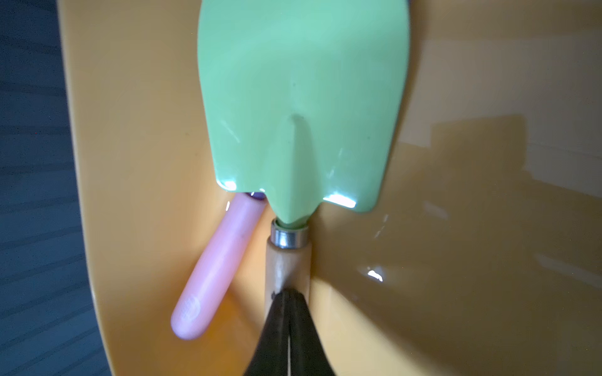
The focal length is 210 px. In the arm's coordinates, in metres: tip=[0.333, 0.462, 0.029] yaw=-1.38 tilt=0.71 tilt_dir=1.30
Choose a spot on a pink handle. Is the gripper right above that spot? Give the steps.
Pink handle: at (212, 276)
Where the gripper would land: (316, 282)
Offset right in the image ≈ -0.055 m
Offset up in the image ≈ -0.006 m (measured in the arm's xy plane; from this camera angle, the point appears above the landing spot)
Image right, in the arm's axes = (cos(yaw), sin(yaw)) = (cos(-1.38), sin(-1.38)) = (0.190, -0.982)
Image up, in the arm's axes = (-sin(yaw), cos(yaw)) = (0.982, 0.190)
Move = offset right * image right + offset up * image up = -0.055 * (0.190, -0.982) + (-0.006) * (0.982, 0.190) = (-0.016, 0.053) m
Goal = tip + move = (0.333, 0.462) + (-0.016, 0.053) = (0.317, 0.515) m
Distance to move = sqrt((-0.016)^2 + 0.053^2) = 0.055 m
Lined up (within 0.02 m)? 0.055 >= 0.02, so no
